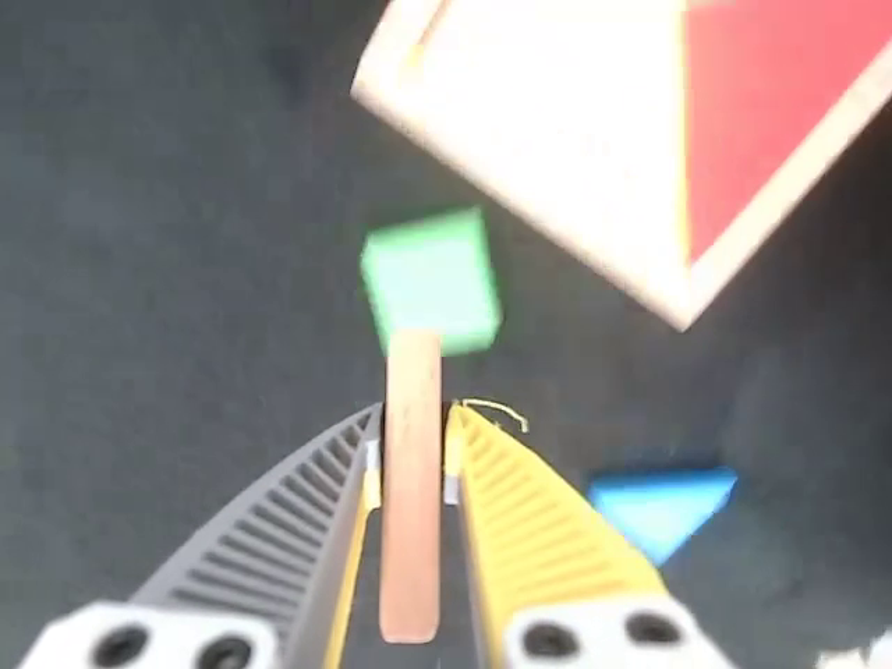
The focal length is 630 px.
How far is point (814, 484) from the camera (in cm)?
21.5
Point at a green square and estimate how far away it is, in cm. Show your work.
Position in the image: (425, 268)
Endpoints: (370, 299), (492, 276)
Span in the image = √((492 − 370)² + (299 − 276)²) = 124 px
Real span ≈ 3.9 cm
Distance from the camera = focal length × real span / span in the image = 630 × 3.9 / 124 = 19.8 cm
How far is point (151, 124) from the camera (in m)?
0.18
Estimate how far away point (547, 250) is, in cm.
19.1
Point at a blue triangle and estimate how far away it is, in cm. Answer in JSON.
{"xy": [658, 509], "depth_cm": 22.0}
